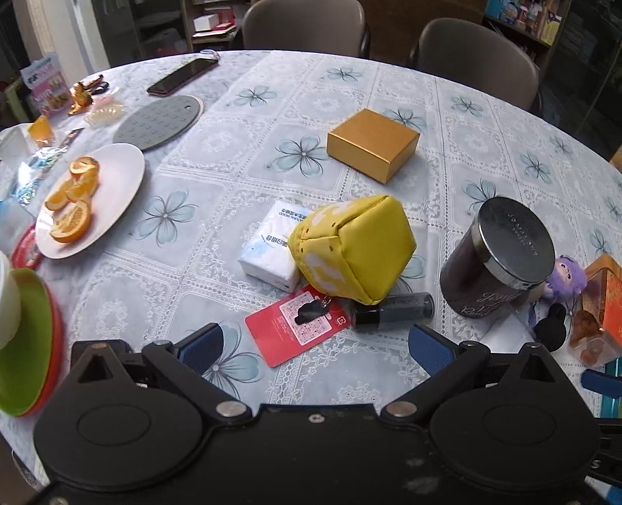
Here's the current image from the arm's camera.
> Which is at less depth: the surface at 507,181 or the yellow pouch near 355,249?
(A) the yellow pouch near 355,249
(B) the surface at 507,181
(A) the yellow pouch near 355,249
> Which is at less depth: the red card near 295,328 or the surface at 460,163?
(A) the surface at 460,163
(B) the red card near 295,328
(B) the red card near 295,328
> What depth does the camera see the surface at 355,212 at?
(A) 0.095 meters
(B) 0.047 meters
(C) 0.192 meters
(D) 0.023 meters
(C) 0.192 meters
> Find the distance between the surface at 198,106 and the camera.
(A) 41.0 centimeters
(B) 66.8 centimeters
(A) 41.0 centimeters
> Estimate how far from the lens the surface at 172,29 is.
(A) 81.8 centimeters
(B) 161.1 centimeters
(B) 161.1 centimeters
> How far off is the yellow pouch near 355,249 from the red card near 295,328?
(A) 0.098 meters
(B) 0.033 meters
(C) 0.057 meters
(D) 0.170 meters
(A) 0.098 meters
